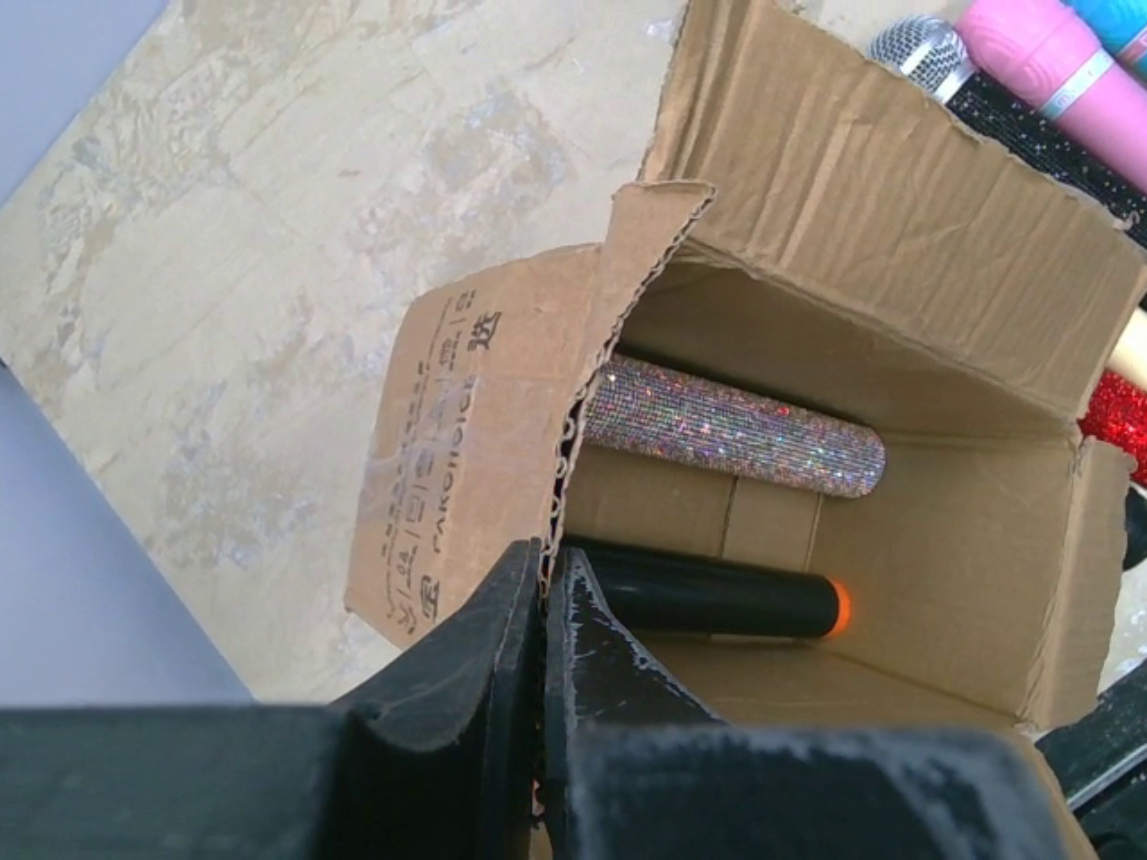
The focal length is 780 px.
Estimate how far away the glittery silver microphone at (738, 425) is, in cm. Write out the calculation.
Actual size ≈ 3.4 cm
Edge pixels: (727, 472), (747, 392)
Size in pixels = √((747 - 727)² + (472 - 392)²) = 82 px
Depth = focal length · actual size / size in pixels = 780 · 3.4 / 82 = 32.3 cm
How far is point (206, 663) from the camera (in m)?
0.515
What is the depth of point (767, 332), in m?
0.258
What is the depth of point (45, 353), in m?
0.546
